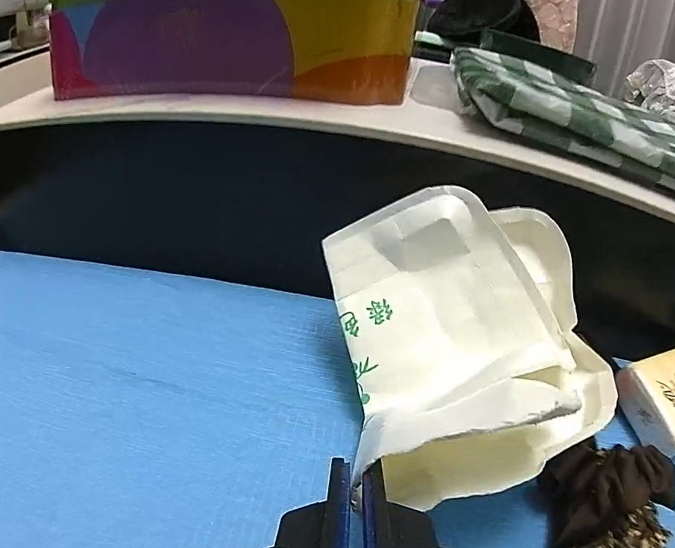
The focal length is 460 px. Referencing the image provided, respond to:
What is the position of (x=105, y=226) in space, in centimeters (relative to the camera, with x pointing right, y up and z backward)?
(-14.4, 3.4, -26.0)

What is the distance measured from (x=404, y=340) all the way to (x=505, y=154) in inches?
3.98

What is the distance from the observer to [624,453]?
5.39 inches

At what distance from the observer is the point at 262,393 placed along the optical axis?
19.7 centimetres

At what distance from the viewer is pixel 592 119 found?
201 millimetres

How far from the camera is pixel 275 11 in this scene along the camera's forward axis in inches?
8.32

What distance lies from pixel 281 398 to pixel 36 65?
4.940 ft

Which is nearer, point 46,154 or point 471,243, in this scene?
point 471,243

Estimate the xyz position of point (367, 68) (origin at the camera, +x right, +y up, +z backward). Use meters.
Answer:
(0.015, 0.111, -0.228)

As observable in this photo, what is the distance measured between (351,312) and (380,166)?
0.239ft

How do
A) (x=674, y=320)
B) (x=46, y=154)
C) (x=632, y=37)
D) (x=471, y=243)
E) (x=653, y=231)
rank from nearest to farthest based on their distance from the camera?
1. (x=471, y=243)
2. (x=653, y=231)
3. (x=674, y=320)
4. (x=46, y=154)
5. (x=632, y=37)

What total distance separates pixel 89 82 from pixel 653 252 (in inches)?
13.69

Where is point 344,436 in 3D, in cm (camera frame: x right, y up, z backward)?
(0.3, -6.7, -18.1)

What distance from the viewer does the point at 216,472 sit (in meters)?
0.161

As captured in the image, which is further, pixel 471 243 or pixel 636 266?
pixel 636 266

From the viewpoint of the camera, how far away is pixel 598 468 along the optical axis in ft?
0.452

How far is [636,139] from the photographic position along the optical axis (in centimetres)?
20.1

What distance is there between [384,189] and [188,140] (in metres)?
0.103

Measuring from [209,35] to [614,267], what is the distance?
9.88 inches

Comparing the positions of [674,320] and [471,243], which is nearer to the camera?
[471,243]

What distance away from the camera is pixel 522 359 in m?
0.142

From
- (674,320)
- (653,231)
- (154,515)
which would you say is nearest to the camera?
(154,515)

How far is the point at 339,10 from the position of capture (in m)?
0.207
